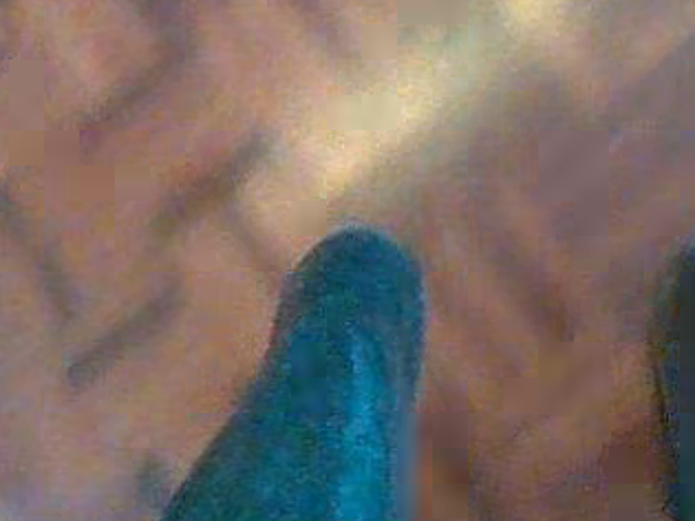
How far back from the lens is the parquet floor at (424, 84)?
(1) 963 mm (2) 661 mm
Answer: (2)
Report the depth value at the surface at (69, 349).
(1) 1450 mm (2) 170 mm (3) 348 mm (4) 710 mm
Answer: (4)
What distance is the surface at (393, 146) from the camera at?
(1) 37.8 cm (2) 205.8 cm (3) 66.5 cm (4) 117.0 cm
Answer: (3)
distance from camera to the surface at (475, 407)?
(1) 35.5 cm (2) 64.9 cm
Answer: (2)
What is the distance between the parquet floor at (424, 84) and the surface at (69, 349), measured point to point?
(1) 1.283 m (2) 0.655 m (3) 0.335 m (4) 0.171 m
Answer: (3)
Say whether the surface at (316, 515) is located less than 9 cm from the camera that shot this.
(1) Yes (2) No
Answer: (1)
